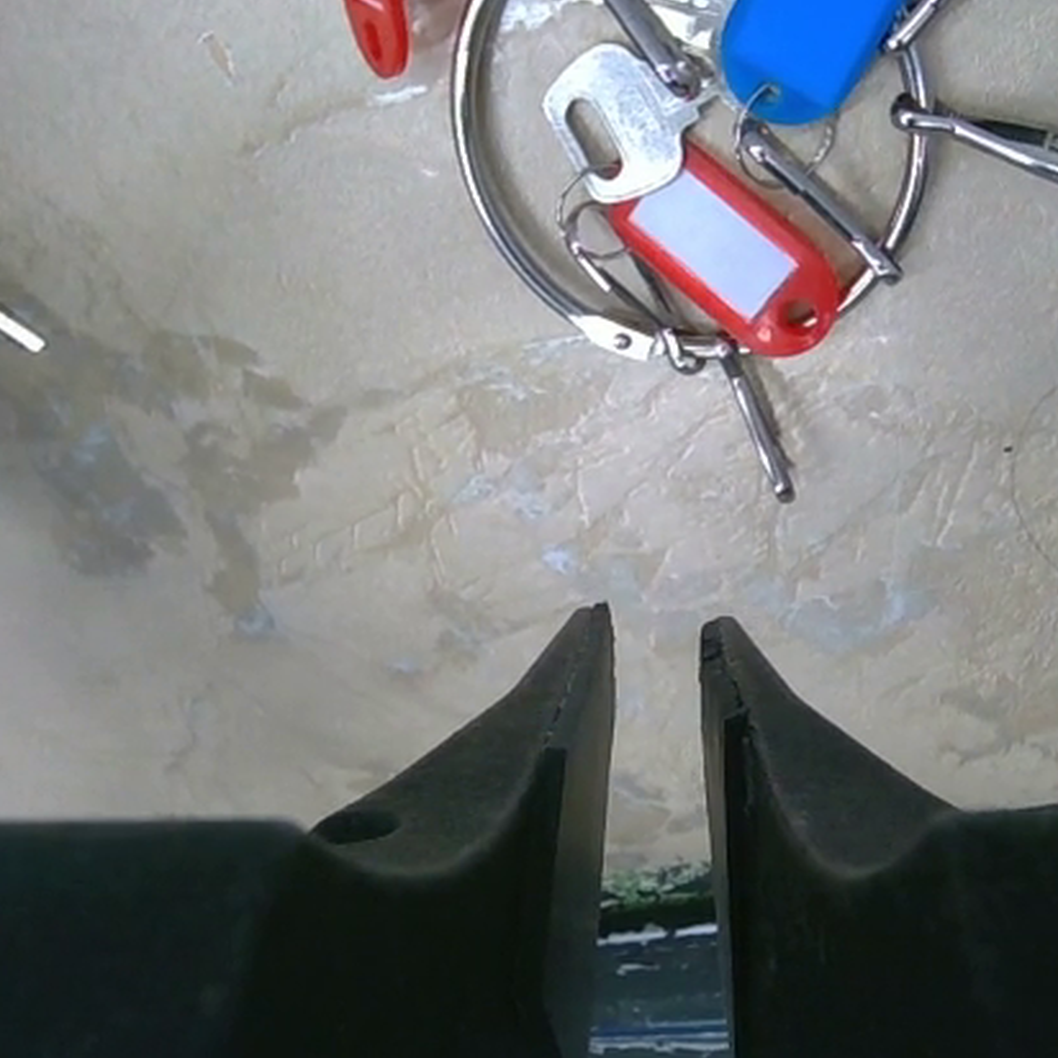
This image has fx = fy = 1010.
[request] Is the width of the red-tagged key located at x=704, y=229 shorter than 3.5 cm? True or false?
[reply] True
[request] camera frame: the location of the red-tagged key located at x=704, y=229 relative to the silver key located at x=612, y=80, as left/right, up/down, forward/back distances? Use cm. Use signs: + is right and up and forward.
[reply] (1.6, -2.3, 0.9)
